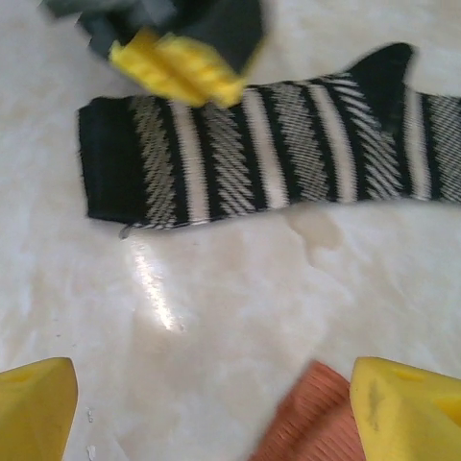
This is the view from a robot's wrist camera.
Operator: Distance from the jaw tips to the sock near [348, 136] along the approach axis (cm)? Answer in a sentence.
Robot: The sock near [348, 136] lies ahead of the gripper tips, along the gripper axis, by 16.8 cm.
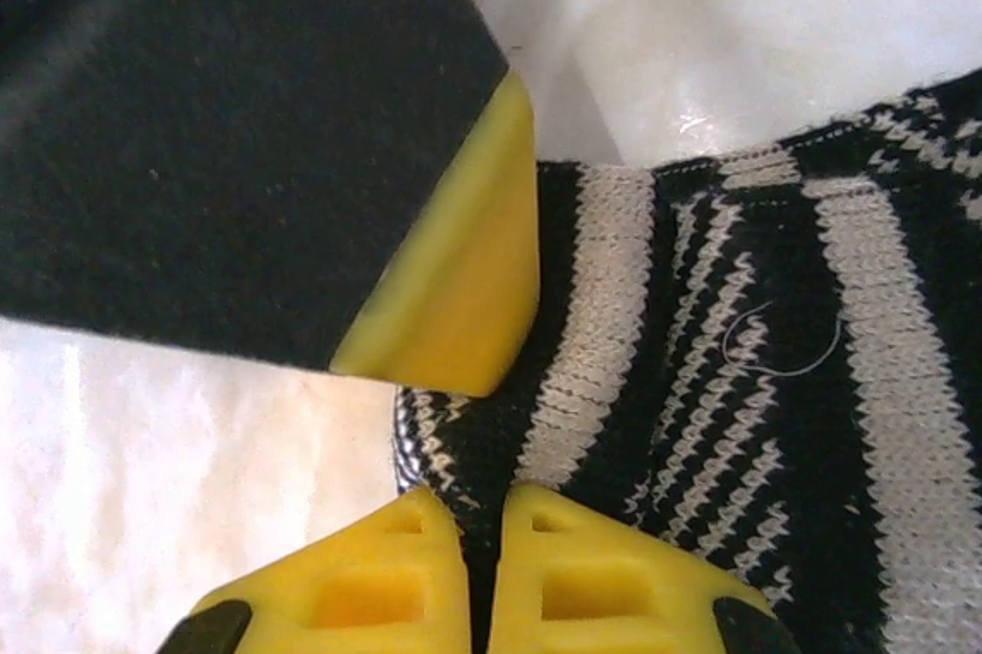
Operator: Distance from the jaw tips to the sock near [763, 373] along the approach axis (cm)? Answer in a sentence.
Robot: The sock near [763, 373] lies ahead of the gripper tips, along the gripper axis, by 0.9 cm.
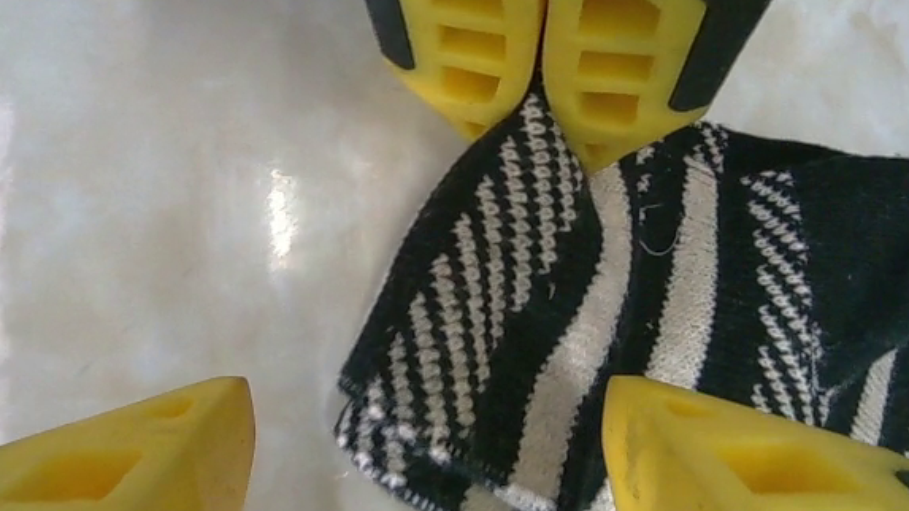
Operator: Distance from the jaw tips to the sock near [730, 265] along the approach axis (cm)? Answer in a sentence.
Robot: The sock near [730, 265] lies ahead of the gripper tips, along the gripper axis, by 4.5 cm.
